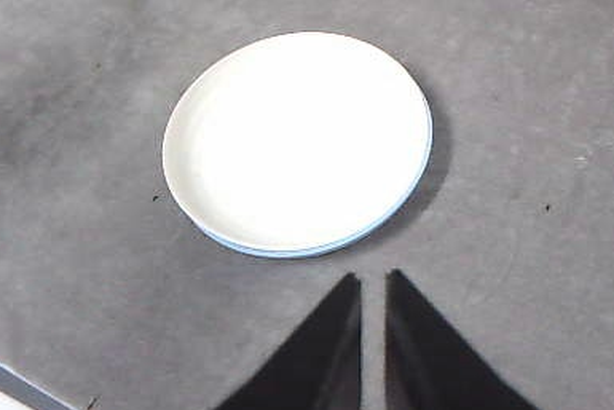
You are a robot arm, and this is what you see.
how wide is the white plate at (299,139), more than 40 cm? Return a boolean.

False

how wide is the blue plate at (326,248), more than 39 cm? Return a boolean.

False

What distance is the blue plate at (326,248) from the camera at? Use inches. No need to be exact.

19

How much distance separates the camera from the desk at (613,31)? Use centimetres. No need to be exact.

59

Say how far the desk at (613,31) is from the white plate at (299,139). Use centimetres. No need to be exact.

27

